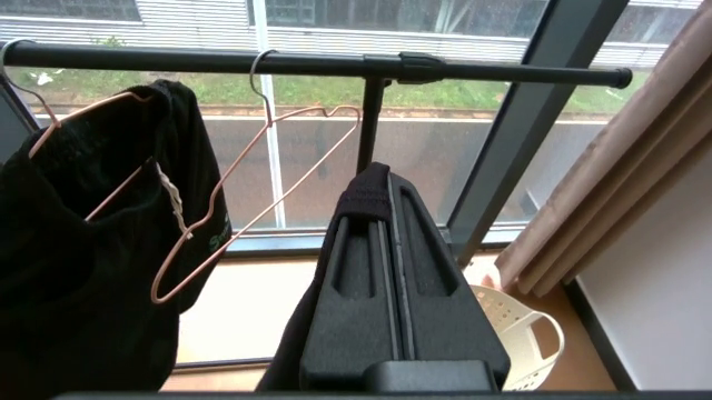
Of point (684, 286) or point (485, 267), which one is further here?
point (485, 267)

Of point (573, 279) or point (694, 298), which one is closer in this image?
point (694, 298)

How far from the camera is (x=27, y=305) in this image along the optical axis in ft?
1.44

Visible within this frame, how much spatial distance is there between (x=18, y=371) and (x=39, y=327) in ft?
0.19

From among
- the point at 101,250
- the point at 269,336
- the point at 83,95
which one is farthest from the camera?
the point at 269,336

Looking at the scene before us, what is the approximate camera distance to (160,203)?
21.07 inches

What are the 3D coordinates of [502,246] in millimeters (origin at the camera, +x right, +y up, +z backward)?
(582, -191, -1431)

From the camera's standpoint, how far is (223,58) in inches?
14.08

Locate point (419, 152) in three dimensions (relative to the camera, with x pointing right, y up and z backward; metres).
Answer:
(0.226, 0.158, -1.266)

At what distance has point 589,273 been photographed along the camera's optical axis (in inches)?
51.19

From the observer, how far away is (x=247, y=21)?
87.3 centimetres

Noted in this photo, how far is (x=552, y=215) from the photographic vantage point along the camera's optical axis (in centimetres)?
107.8

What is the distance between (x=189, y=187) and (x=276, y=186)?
71.5 centimetres

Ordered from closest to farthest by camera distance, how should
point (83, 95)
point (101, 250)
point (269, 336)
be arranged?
point (101, 250) → point (83, 95) → point (269, 336)

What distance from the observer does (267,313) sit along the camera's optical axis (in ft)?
4.23

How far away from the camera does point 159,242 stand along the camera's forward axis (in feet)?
1.90

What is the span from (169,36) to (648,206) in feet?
4.49

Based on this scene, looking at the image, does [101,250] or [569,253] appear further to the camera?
[569,253]

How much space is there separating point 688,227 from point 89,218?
135.7cm

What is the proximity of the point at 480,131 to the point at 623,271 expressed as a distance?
25.56 inches

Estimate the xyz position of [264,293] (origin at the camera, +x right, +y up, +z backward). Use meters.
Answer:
(-0.335, -0.354, -1.333)

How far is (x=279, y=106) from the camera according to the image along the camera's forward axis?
1.08 metres

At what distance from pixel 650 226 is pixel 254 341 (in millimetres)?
1299
